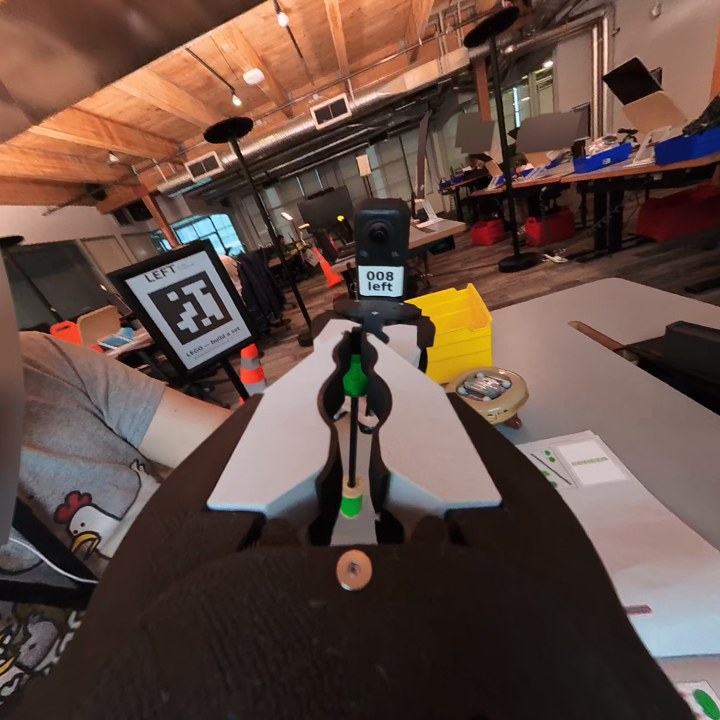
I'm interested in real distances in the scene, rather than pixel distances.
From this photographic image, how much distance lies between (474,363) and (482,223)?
4.761m

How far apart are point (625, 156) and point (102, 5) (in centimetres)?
378.3

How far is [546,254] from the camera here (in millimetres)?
3012

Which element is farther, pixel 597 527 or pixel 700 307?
pixel 700 307

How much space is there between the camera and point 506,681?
3.9cm

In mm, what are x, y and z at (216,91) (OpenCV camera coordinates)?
(-2342, -4392, 4944)

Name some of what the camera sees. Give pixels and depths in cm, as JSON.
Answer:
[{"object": "grey table", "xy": [584, 350], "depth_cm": 48.0}]

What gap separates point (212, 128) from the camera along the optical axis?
2.315 meters

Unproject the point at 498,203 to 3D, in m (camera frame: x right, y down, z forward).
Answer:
(1.978, -2.234, 4.311)

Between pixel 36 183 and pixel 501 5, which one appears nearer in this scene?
pixel 501 5

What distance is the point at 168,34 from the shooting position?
2103 millimetres

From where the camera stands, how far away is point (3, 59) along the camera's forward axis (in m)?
2.174

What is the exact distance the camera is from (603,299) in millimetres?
595

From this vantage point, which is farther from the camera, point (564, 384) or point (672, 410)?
point (564, 384)

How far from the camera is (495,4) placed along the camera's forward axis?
464.8 centimetres

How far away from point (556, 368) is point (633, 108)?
2.358 metres

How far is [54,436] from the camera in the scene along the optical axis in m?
0.330

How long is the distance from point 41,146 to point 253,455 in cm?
725.0
